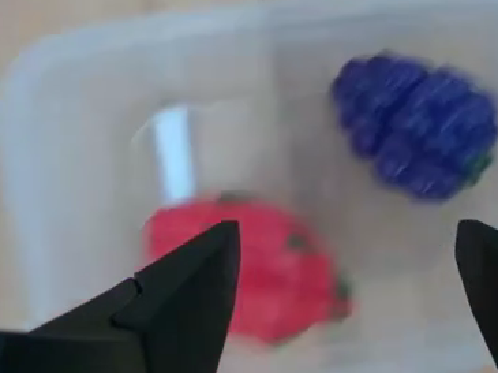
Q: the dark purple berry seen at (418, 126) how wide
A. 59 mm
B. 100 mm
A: A.
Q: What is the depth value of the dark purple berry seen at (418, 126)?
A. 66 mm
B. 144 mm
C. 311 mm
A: B.
